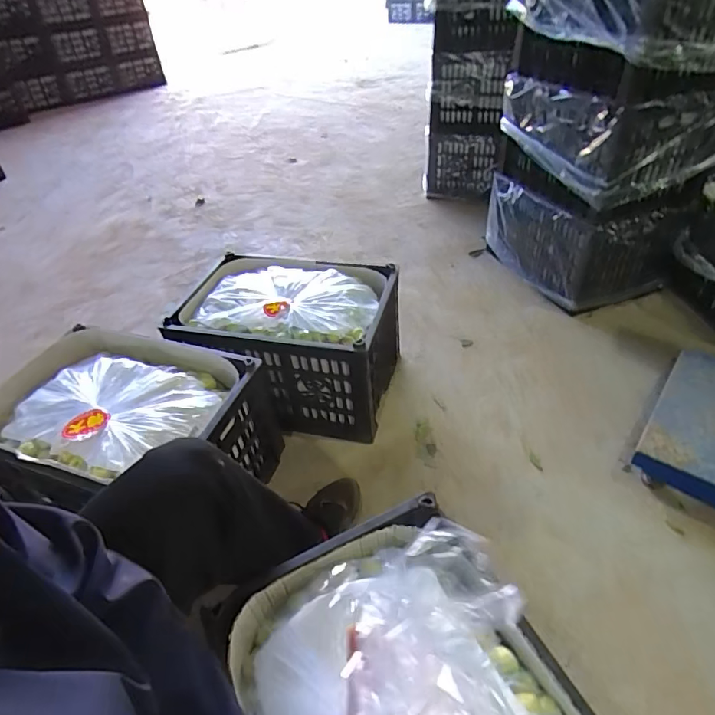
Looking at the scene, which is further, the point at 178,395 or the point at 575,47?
the point at 575,47

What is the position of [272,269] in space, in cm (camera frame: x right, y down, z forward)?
(-22.0, -22.6, 119.9)

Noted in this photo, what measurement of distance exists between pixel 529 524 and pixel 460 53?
1598mm

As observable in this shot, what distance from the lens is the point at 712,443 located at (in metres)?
0.95

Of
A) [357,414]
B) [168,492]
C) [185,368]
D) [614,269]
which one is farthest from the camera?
[614,269]

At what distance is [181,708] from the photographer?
34.2 centimetres

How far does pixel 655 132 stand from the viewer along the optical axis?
1117 millimetres

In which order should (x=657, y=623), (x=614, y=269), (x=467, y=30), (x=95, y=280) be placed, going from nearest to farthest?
(x=657, y=623), (x=614, y=269), (x=467, y=30), (x=95, y=280)

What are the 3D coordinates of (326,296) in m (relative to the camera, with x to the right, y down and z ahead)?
(-0.073, -0.141, 1.081)

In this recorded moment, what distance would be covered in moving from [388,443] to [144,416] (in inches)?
21.64

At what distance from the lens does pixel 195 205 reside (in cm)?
239.6

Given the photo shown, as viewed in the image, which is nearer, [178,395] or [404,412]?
[178,395]

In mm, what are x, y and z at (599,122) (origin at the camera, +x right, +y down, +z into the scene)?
(569, -555, 1119)

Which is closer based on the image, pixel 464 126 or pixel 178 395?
pixel 178 395

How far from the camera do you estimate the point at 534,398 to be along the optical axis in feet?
3.82

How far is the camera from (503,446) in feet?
3.59

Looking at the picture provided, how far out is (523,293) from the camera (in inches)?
58.64

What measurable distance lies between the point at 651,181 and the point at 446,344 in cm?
65.2

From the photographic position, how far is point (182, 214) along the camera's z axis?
2.27m

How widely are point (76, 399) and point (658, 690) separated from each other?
1.11 m

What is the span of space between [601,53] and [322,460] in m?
1.14

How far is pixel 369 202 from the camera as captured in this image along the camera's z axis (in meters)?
2.20

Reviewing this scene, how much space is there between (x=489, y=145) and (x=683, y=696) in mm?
1792
